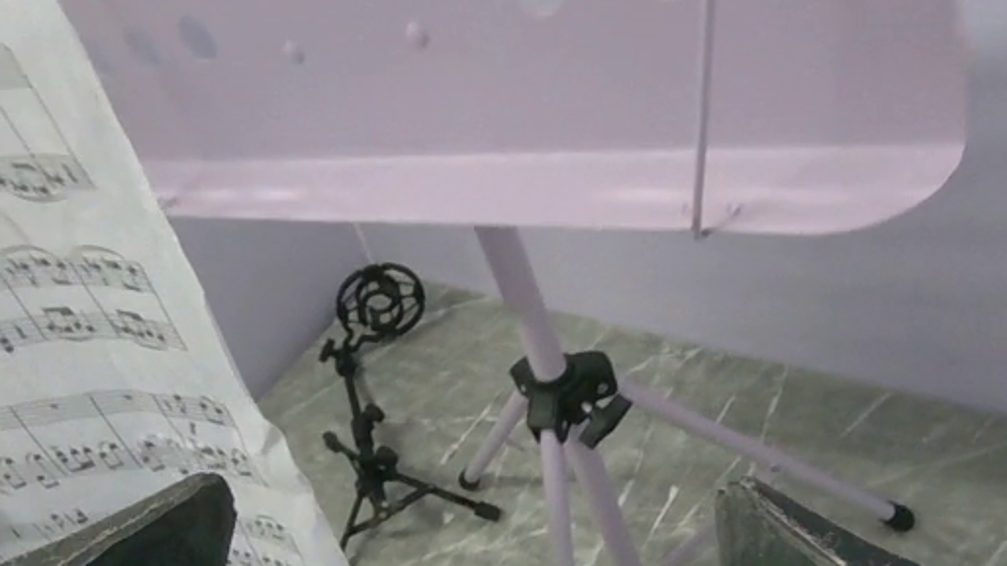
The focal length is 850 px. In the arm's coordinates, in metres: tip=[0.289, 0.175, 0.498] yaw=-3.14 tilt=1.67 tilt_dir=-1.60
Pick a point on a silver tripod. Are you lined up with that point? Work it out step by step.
Silver tripod: pixel (565, 398)
Spot straight below the gripper: below the picture
Gap right in the picture: about -0.033 m
Gap up in the picture: about 0.241 m
Picture right, in the arm's axes = (cos(yaw), sin(yaw)) = (cos(-3.14), sin(-3.14)) = (-1.000, -0.002)
Picture up, in the arm's axes = (-sin(yaw), cos(yaw)) = (0.002, -1.000)
Move = gap right * picture right + gap up * picture up = -0.033 * (-1.000, -0.002) + 0.241 * (0.002, -1.000) = (0.033, -0.241) m
Target = tip + move = (0.289, 0.175) + (0.033, -0.241) = (0.322, -0.066) m
Length of the move = sqrt(0.033^2 + (-0.241)^2) = 0.243 m
Lined up (within 0.02 m)? 0.243 >= 0.02, so no
